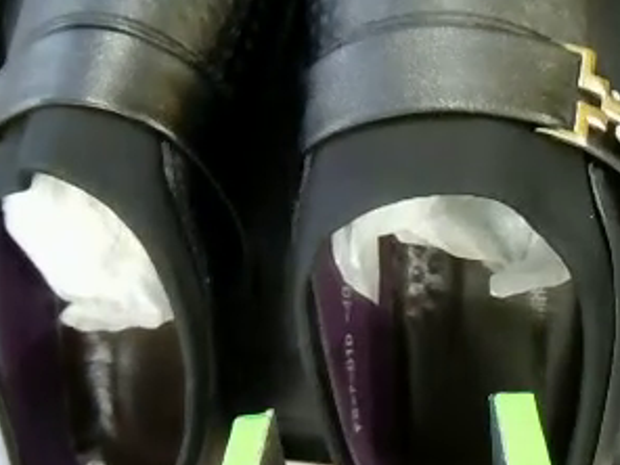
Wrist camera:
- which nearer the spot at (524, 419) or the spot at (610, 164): the spot at (524, 419)
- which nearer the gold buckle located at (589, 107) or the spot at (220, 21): the gold buckle located at (589, 107)
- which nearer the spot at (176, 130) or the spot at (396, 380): the spot at (176, 130)
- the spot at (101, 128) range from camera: 0.164 metres
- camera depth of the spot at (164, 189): 0.167 metres
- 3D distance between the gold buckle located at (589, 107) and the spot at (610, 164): 0.013 metres
